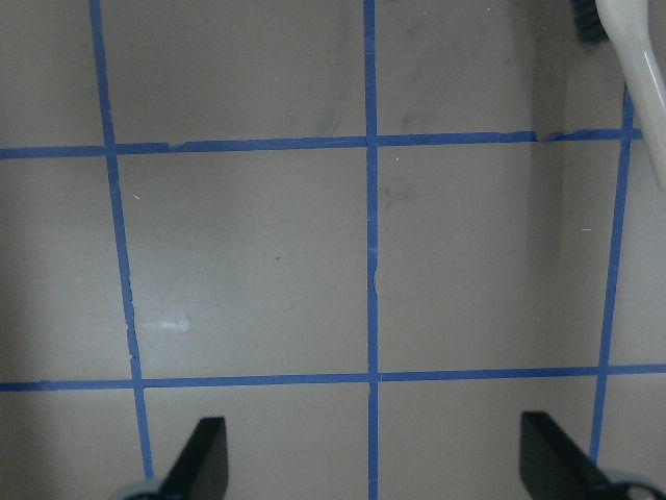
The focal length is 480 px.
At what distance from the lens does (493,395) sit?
0.51 metres

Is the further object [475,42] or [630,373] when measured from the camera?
[630,373]

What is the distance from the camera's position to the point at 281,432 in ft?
1.69

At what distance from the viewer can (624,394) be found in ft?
1.67

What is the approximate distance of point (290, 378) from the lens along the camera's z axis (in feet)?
1.65

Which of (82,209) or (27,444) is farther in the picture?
(27,444)

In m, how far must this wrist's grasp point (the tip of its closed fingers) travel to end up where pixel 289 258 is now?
0.32

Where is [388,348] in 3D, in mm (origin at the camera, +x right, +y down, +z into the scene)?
(51, 105, 496)

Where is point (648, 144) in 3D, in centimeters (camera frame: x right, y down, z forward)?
(24.4, -8.1, 37.8)

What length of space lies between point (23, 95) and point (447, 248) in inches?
16.63

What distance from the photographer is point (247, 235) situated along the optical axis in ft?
1.54

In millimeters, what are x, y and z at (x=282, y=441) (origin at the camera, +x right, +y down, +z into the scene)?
(-61, 209, 518)

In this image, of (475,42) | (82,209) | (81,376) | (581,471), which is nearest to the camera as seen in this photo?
(581,471)

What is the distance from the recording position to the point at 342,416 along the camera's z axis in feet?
1.68

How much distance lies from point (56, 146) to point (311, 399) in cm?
35.2

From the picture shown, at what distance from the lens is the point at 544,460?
128 mm

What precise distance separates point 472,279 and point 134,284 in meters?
0.34

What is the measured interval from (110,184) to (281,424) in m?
0.30

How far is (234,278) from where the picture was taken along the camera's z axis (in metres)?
0.48

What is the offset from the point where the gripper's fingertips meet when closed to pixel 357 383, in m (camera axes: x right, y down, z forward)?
(0.008, 0.083, 0.345)

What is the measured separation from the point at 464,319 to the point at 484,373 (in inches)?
2.55

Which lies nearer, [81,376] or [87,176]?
[87,176]

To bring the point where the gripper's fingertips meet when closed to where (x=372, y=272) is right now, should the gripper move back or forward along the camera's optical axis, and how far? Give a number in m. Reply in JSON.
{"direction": "forward", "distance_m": 0.318}

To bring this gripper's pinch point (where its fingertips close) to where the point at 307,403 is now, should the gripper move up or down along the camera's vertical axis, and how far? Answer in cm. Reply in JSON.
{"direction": "down", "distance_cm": 10.6}

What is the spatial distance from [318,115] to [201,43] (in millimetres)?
122

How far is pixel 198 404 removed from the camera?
1.666 feet

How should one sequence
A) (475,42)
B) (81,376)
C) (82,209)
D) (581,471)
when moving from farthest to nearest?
(81,376)
(82,209)
(475,42)
(581,471)
